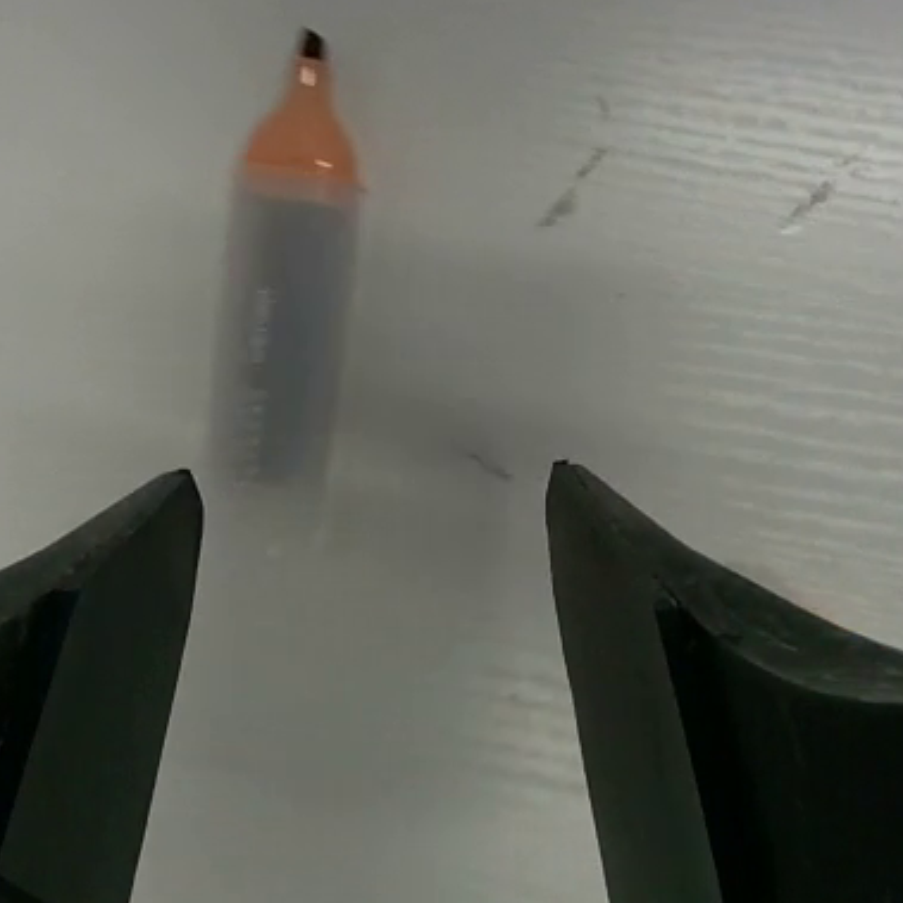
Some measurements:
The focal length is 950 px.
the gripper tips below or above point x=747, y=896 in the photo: above
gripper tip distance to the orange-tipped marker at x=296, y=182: 0.062 metres
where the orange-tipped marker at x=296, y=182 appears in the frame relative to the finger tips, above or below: above
